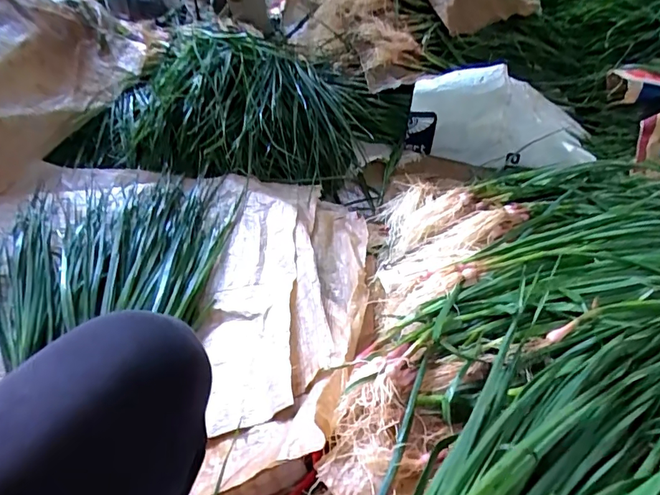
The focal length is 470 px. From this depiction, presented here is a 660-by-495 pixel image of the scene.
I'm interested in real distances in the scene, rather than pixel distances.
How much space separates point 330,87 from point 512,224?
701 millimetres

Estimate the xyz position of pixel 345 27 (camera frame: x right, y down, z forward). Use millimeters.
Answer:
(45, -652, 1383)

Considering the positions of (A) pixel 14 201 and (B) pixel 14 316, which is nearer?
(B) pixel 14 316

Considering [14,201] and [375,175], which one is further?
[375,175]

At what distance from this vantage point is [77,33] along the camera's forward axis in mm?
1103

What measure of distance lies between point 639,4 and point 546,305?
147.1 centimetres

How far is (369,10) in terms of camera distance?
140.4 cm

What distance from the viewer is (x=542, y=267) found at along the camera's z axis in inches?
22.46

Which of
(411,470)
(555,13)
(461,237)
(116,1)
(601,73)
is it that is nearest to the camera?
(411,470)

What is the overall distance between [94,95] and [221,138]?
0.39 m

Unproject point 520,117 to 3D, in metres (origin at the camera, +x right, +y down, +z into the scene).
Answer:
(0.470, -0.321, 1.156)

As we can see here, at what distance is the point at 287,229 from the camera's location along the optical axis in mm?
832

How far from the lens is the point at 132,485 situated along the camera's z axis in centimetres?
32.6

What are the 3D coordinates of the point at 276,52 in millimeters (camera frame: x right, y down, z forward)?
(-126, -463, 1110)

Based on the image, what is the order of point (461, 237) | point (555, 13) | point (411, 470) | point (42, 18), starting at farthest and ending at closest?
point (555, 13), point (42, 18), point (461, 237), point (411, 470)

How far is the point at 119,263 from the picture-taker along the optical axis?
0.78m

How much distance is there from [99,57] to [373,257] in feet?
2.57

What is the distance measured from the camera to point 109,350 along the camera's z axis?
1.068ft

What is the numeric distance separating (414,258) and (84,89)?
84.5 centimetres

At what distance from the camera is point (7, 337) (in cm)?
71.8

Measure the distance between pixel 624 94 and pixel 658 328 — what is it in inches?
40.21

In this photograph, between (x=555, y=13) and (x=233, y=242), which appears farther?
(x=555, y=13)

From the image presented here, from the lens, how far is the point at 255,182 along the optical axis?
0.95 meters
